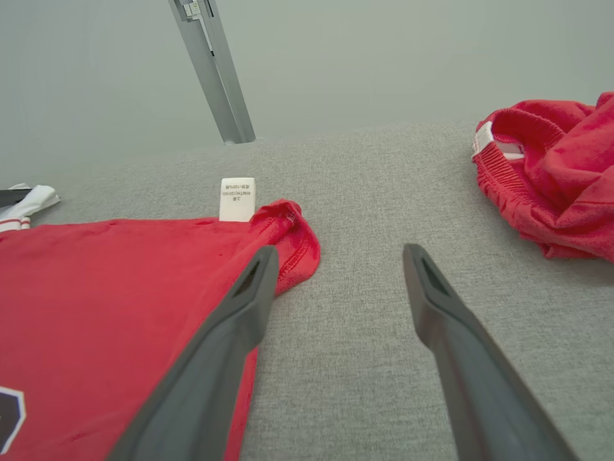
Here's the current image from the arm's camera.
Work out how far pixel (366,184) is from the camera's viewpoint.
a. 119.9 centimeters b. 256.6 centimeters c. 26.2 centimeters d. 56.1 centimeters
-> c. 26.2 centimeters
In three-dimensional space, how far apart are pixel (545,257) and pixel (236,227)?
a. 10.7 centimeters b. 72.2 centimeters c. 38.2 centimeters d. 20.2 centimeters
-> d. 20.2 centimeters
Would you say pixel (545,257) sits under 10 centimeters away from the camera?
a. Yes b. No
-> b. No
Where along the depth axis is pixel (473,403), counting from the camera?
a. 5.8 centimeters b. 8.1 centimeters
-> a. 5.8 centimeters
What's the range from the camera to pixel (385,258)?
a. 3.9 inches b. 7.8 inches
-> b. 7.8 inches
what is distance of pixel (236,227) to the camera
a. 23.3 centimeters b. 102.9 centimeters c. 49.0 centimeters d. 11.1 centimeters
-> a. 23.3 centimeters
